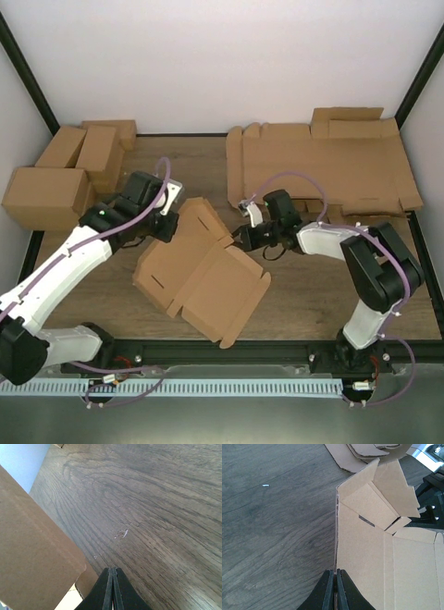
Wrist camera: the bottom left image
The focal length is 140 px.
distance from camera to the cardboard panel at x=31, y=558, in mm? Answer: approx. 63 mm
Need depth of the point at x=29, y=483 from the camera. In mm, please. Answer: approx. 578 mm
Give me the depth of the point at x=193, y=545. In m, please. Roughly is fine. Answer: approx. 0.12 m
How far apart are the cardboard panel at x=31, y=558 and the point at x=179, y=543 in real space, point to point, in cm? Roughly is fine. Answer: approx. 12 cm
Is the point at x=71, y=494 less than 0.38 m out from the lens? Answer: yes
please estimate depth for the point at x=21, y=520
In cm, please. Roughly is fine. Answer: approx. 6 cm
